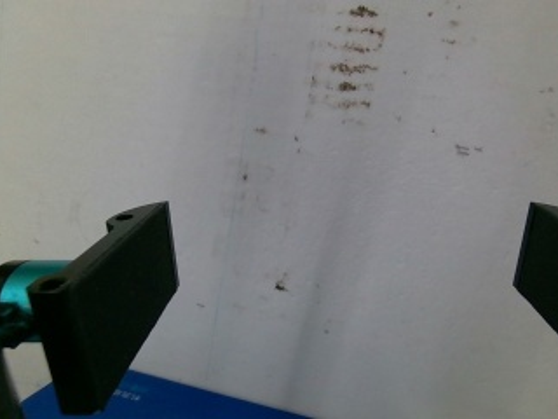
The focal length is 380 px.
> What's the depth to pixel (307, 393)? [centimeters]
25.7 cm
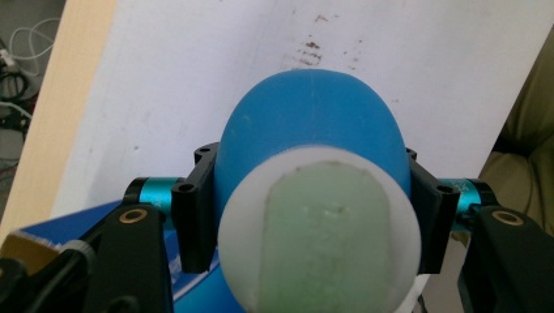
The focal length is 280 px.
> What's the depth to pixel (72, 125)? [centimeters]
40.2 cm
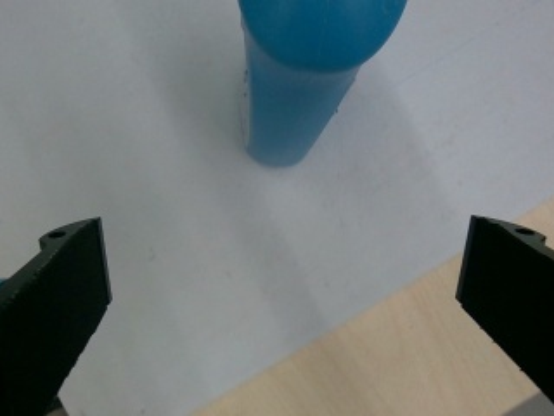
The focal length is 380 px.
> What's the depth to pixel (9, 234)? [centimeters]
24.4 cm
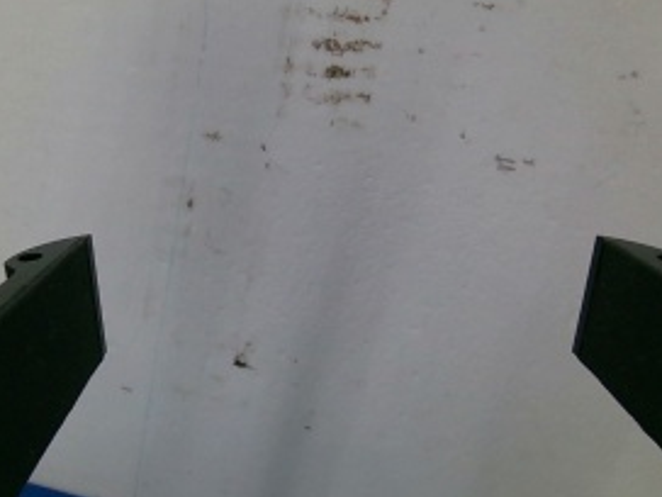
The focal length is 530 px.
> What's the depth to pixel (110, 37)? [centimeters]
23.0 cm
